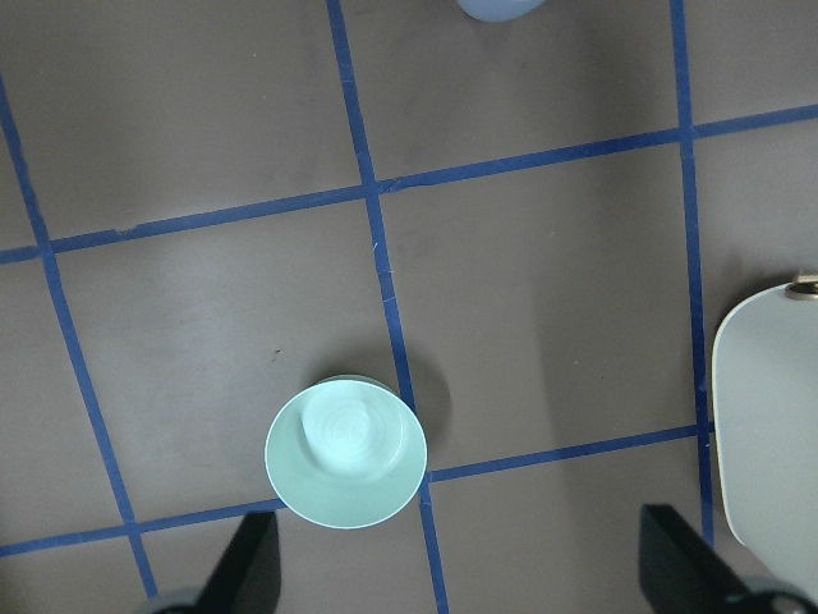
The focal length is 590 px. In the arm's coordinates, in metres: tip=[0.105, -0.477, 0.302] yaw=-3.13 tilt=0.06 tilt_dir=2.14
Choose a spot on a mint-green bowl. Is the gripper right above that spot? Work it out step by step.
Mint-green bowl: at (345, 449)
Where the gripper would land: (415, 318)
Offset right in the picture ≈ -0.058 m
Offset up in the picture ≈ -0.106 m
Picture right, in the arm's axes = (cos(yaw), sin(yaw)) = (cos(-3.13), sin(-3.13)) = (-1.000, -0.012)
Picture up, in the arm's axes = (-sin(yaw), cos(yaw)) = (0.012, -1.000)
Move = offset right × picture right + offset up × picture up = -0.058 × (-1.000, -0.012) + (-0.106) × (0.012, -1.000) = (0.057, 0.107) m
Goal = tip + move = (0.105, -0.477) + (0.057, 0.107) = (0.162, -0.370) m
Length of the move = √(0.057² + 0.107²) = 0.121 m
Lined up (within 0.02 m)? 0.121 ≥ 0.02, so no
